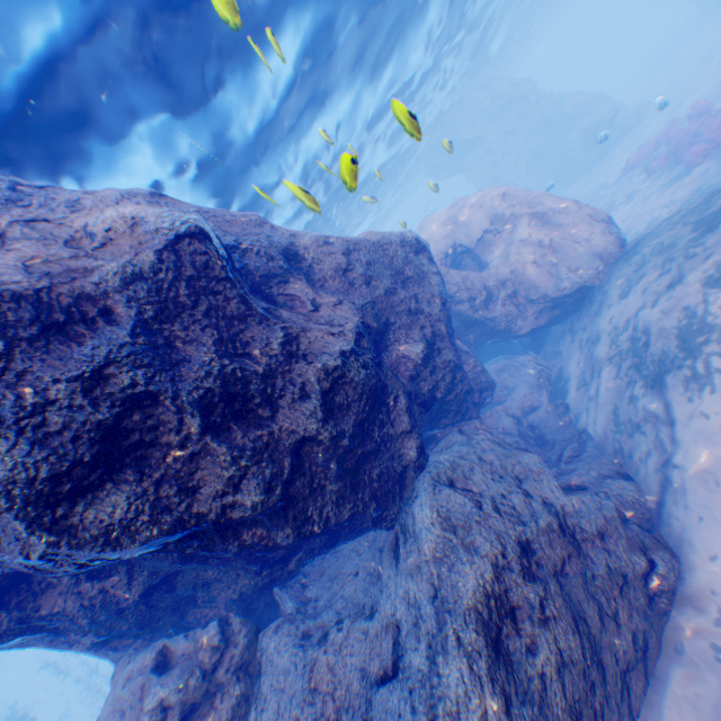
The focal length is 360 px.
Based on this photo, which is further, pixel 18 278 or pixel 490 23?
pixel 490 23

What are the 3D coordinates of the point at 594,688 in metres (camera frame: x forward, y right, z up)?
(4.15, 2.69, -3.78)

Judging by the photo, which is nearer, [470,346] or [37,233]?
[37,233]

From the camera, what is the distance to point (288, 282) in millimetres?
6508

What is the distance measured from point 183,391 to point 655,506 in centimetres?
739

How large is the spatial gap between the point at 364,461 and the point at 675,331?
6120 millimetres

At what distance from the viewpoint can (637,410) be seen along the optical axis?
6.87 meters

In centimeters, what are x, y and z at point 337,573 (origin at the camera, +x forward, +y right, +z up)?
(617, -40, -365)

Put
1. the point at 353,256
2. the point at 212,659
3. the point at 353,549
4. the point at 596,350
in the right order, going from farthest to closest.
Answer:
the point at 596,350 > the point at 353,256 > the point at 353,549 > the point at 212,659

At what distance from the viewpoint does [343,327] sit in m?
5.92

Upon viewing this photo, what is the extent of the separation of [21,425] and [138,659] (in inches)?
172

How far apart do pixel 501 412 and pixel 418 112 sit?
967 inches

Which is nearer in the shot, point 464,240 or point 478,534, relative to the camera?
point 478,534

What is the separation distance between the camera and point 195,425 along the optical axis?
3.84 m

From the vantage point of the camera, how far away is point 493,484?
18.7 feet

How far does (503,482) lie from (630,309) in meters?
5.37

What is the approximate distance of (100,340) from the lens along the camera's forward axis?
3.65 metres

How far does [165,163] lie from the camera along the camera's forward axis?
31.1 feet

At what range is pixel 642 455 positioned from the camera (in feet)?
21.2

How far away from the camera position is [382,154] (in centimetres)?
2569

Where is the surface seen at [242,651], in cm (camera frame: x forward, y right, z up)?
(516, -168, -417)

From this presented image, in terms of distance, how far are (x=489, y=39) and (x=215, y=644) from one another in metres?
39.2

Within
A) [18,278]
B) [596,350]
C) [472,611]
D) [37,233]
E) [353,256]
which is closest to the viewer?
[18,278]
